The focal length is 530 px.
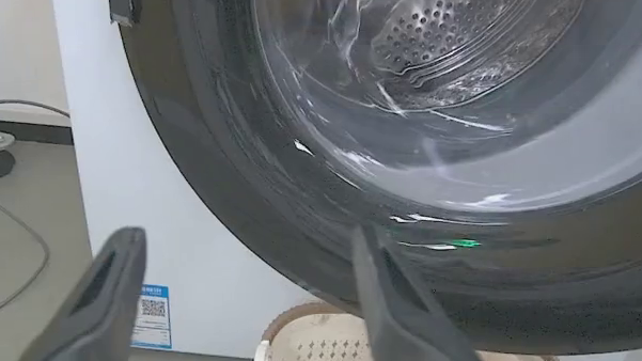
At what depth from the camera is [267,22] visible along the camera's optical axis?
1.396 feet

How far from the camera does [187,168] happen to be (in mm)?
436

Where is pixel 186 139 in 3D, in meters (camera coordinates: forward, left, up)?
(0.424, 0.111, 0.033)

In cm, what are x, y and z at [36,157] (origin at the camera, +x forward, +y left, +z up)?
(102.1, 58.2, 4.8)

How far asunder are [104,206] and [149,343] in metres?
0.207

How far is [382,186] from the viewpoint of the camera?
1.544 feet

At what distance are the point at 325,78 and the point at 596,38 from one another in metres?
0.219

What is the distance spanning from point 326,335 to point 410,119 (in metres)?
0.246

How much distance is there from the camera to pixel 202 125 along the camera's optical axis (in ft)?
1.374

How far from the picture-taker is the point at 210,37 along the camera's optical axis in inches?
15.50

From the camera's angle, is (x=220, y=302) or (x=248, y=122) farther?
(x=220, y=302)

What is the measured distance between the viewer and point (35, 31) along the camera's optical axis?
95.2cm

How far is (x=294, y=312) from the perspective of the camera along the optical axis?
1.749 ft

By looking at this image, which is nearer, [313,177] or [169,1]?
[169,1]

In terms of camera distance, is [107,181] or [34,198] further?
[34,198]

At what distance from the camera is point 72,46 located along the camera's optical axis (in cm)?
41.1

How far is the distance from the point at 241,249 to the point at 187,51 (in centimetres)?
21.8

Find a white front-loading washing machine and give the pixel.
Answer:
[84,160]
